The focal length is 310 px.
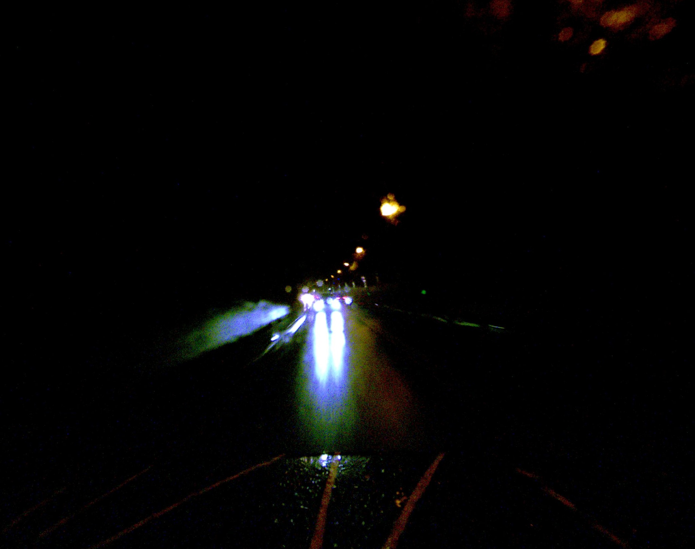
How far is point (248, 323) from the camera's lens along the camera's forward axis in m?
11.4

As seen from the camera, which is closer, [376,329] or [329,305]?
[376,329]

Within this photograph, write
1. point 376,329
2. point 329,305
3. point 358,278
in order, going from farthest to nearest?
point 358,278 > point 329,305 > point 376,329

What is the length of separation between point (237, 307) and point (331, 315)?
58.9 ft

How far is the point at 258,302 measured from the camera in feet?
44.1

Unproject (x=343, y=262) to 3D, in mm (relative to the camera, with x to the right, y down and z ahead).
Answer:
(-461, -1298, 33196)

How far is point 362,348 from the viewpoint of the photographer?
936 centimetres

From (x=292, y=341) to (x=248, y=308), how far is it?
2.24 meters

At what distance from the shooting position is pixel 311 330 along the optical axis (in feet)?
46.3

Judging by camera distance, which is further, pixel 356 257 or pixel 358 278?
pixel 358 278

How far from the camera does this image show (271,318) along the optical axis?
50.2ft

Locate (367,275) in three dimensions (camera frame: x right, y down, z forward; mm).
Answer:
(3027, 128, 47830)

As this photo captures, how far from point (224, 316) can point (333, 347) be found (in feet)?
11.4

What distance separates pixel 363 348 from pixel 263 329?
585cm

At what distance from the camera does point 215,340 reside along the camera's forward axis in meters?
8.17

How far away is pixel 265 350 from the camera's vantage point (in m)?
8.70

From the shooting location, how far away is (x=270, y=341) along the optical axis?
10206 mm

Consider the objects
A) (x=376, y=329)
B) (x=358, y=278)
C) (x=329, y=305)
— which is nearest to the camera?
(x=376, y=329)

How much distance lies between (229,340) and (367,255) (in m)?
19.3

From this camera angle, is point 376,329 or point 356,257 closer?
point 376,329

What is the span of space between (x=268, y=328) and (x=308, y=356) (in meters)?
6.29

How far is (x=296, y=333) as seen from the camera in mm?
13196

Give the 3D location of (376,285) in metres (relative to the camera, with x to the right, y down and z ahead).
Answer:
(4.04, 1.51, 43.49)
